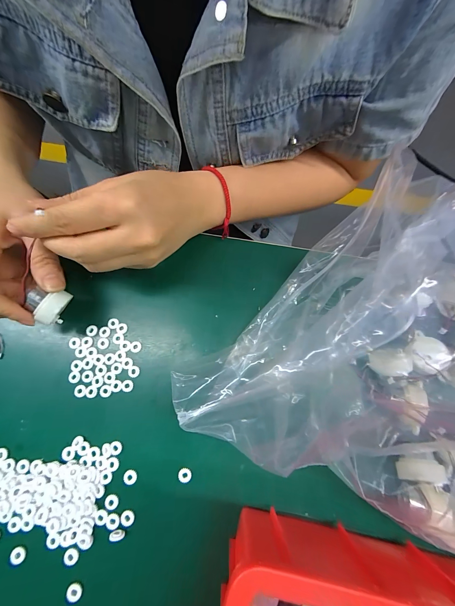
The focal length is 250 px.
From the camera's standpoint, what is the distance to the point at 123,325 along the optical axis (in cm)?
24.1

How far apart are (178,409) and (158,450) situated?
0.075 metres

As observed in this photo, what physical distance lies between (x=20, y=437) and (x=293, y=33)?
37.4cm

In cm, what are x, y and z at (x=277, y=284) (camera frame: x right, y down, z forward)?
(4.9, -1.8, 24.0)

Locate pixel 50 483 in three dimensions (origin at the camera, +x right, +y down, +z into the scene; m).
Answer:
(-0.145, 0.148, 0.201)

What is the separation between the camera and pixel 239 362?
21.9 cm

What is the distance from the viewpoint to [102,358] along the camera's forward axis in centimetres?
23.2

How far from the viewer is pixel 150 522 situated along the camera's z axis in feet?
0.657

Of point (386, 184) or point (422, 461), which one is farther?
point (422, 461)

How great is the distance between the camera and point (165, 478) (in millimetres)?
209

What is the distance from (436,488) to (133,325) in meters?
0.284

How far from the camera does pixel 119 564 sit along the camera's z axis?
19.3 centimetres

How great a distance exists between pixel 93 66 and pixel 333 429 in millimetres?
333

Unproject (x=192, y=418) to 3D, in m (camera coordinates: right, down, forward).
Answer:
(-0.023, 0.078, 0.166)

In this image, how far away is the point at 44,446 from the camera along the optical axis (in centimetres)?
21.2

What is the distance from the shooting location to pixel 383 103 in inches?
8.13

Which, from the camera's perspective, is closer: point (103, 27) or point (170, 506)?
point (103, 27)

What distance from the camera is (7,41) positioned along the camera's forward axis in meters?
0.173

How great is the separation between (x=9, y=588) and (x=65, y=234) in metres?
0.270

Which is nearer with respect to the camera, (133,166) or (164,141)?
(164,141)

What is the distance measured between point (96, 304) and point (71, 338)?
0.040 meters
